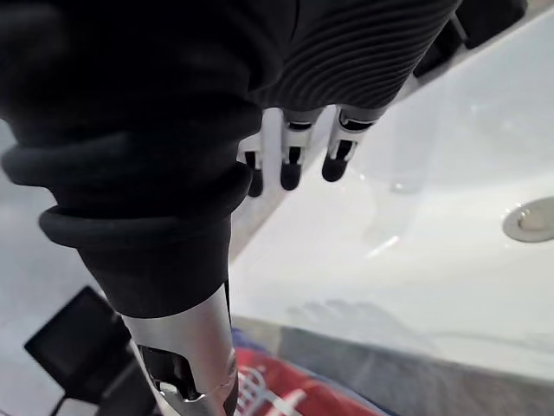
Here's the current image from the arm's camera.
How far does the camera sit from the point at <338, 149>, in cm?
14.3 cm
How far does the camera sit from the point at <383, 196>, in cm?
38.8 cm
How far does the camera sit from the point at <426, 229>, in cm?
32.8 cm
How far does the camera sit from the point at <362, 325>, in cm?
21.3 cm
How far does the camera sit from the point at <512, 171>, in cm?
27.1 cm
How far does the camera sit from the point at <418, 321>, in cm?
19.8 cm
